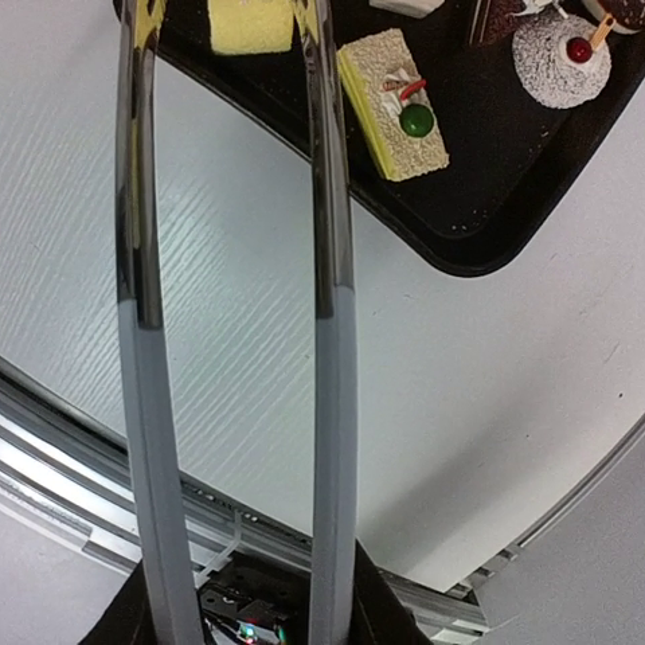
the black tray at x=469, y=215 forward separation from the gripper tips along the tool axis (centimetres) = 16.8
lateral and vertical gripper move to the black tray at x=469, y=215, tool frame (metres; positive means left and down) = [-0.117, -0.039]
